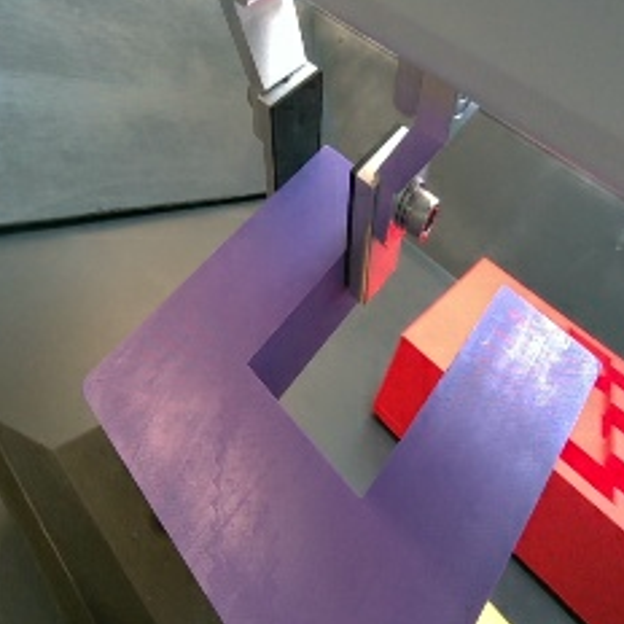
[request] What's the distance to pixel [496, 57] from the camera position?
a: 9 mm
b: 90 mm
c: 19 mm
d: 41 mm
[reply] b
[request] Depth estimate for pixel [224, 25], please.
a: 462 mm
b: 252 mm
c: 848 mm
[reply] a
[request] Tell me the distance from the camera to pixel [9, 30].
a: 291 mm
b: 633 mm
c: 1380 mm
d: 133 mm
[reply] a
[request] Is pixel [273, 369] more distant from the camera than 380 mm?
a: No
b: Yes
[reply] a
[request] Order pixel [528, 455] and pixel [157, 92] by distance to the camera: which is closest?
a: pixel [157, 92]
b: pixel [528, 455]
[reply] b
